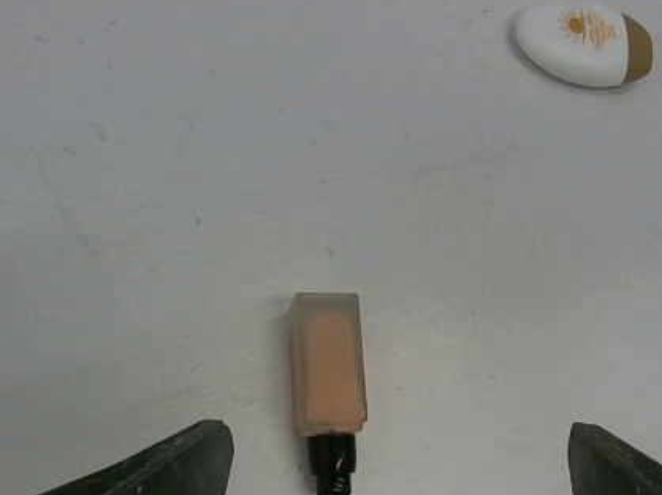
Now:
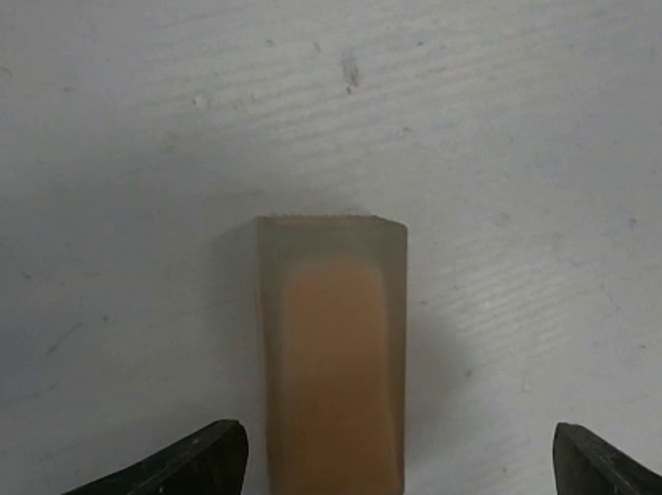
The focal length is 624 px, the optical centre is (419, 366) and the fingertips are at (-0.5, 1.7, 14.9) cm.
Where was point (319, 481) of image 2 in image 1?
[324, 409]
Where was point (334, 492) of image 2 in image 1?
[332, 417]
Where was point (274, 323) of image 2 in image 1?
[302, 338]
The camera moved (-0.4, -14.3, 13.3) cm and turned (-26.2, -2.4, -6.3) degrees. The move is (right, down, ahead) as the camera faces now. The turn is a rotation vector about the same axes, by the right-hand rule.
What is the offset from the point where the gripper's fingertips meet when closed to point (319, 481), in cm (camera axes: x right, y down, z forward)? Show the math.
Match in image 1: (324, 409)
Lens distortion: small
Without the rotation = (324, 409) rotated by (26.2, 2.4, 6.3) degrees = (357, 101)
Parallax in y = 101 - 481 = -380 px
Pixels from centre = 101 - 366 = -265 px
Depth = (focal length * move down - pixels from centre * move ahead) / parallax = (624 * (-14.3) - (-265) * 13.3) / (-380) = (-8923.2 - (-3524.5)) / (-380) = -5398.7 / (-380) = 14.2 cm
Right of the camera = (x - centre x) * depth / focal length = (319 - 419) * 14.2 / 624 = -2.3 cm
Down from the camera = (y - centre y) * depth / focal length = (481 - 366) * 14.2 / 624 = 2.6 cm
Offset = (right, down, depth) - fingertips = (-2.3, 2.6, 14.2) - (-0.5, 1.7, 14.9) = (-1.8, 0.9, -0.7) cm
If I closed now, would that point be between the fingertips? yes
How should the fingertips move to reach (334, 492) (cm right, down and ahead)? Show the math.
Match in image 1: (332, 417)
Lens distortion: small
Without the rotation = (332, 417) rotated by (26.2, 2.4, 6.3) degrees = (365, 111)
Parallax in y = 111 - 492 = -381 px
Pixels from centre = 111 - 366 = -255 px
Depth = (focal length * move down - pixels from centre * move ahead) / parallax = (624 * (-14.3) - (-255) * 13.3) / (-381) = (-8923.2 - (-3391.5)) / (-381) = -5531.7 / (-381) = 14.5 cm
Right of the camera = (x - centre x) * depth / focal length = (334 - 419) * 14.5 / 624 = -2.0 cm
Down from the camera = (y - centre y) * depth / focal length = (492 - 366) * 14.5 / 624 = 2.9 cm
Offset = (right, down, depth) - fingertips = (-2.0, 2.9, 14.5) - (-0.5, 1.7, 14.9) = (-1.5, 1.2, -0.4) cm
If I closed now, would that point be between the fingertips? yes
